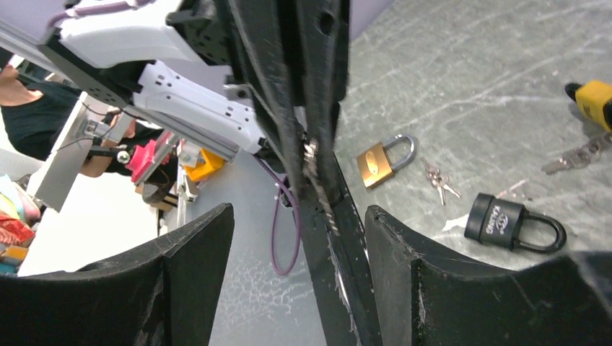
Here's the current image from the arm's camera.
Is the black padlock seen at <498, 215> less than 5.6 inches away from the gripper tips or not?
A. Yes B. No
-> B
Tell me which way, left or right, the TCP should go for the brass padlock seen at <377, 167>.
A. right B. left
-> A
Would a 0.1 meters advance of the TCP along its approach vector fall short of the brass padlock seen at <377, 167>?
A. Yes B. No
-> A
